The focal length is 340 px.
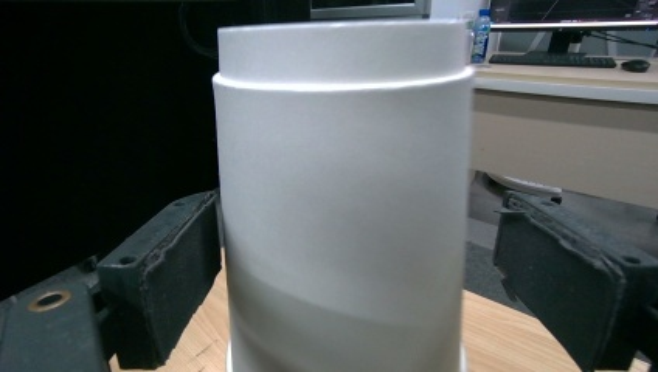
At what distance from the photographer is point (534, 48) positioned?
1780 mm

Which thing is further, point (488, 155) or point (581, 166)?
point (488, 155)

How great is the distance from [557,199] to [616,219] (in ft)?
0.817

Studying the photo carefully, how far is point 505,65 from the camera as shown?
1389mm

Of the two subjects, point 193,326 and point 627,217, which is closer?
point 193,326

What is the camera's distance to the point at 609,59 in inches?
50.75

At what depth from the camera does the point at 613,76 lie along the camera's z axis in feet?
3.739

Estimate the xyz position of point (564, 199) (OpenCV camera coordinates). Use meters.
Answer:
(1.244, 0.072, 1.767)

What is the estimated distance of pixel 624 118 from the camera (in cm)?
108.4

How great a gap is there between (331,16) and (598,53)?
4.094ft

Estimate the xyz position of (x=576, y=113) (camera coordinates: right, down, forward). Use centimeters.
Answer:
(85.9, -24.8, 115.8)

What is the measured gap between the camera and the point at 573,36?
59.25 inches

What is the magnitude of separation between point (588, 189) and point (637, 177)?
139 millimetres

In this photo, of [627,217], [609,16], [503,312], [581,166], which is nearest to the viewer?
[503,312]

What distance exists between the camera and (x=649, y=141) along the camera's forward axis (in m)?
1.071

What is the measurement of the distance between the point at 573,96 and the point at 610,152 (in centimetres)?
23.1

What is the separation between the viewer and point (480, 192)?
1911 millimetres
